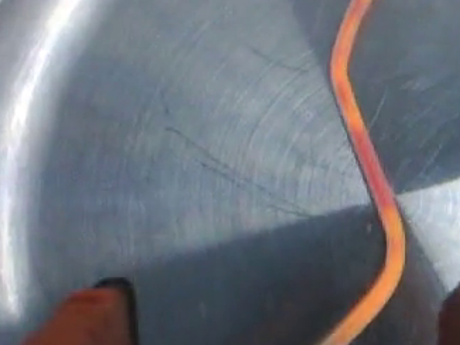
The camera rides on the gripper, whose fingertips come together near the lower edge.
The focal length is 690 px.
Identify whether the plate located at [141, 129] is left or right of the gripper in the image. To grasp the plate located at [141, 129], the jaws have to slide left.
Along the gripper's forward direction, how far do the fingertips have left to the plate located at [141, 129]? In the pointing direction, the distance still to close between the jaws and the plate located at [141, 129] is 9.1 cm.
